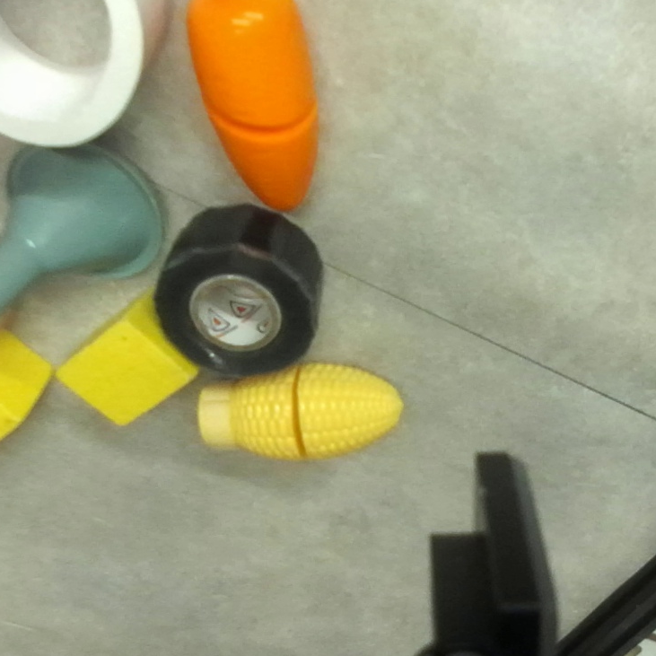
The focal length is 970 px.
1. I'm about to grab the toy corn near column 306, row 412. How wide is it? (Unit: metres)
0.036 metres
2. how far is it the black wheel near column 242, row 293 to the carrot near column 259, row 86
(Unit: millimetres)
73 millimetres
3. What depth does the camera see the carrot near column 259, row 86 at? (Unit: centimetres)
27.9 centimetres
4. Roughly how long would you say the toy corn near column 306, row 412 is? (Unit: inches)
3.1 inches
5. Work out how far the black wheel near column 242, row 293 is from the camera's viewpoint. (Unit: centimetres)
33.0 centimetres
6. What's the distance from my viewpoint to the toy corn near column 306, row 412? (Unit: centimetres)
36.2 centimetres
